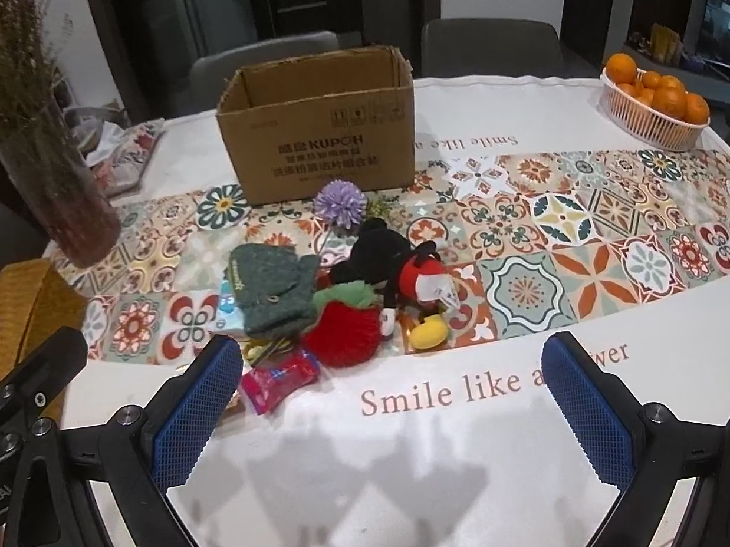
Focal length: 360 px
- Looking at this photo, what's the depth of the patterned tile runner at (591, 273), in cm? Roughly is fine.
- ~38cm
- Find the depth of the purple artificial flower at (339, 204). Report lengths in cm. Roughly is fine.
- ~40cm
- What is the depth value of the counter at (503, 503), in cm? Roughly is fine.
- ~23cm
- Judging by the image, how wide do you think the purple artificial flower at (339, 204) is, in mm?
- ~58mm
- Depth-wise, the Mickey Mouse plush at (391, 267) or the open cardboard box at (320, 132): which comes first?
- the Mickey Mouse plush
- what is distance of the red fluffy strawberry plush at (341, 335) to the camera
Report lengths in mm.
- ~304mm
